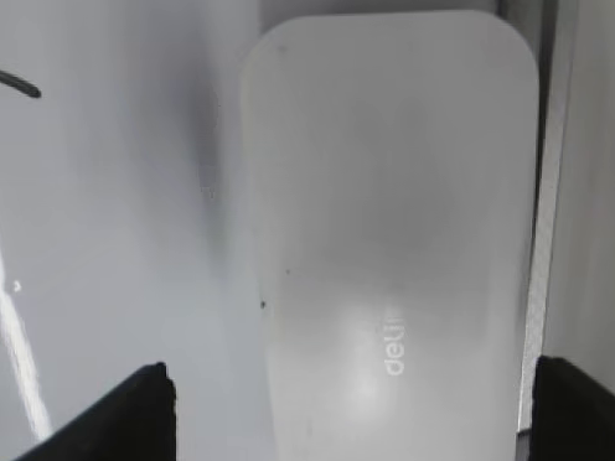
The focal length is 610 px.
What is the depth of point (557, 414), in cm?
10.5
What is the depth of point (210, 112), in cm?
15.3
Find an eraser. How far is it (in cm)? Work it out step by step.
Position in the image: (392, 260)
Edges: (259, 271), (527, 265)
Size in pixels = √((527 − 259)² + (271 − 265)²) = 268 px
Actual size ≈ 6.0 cm
Distance = focal length × actual size ÷ size in pixels = 610 × 6.0 ÷ 268 = 13.7 cm
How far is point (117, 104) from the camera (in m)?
0.152
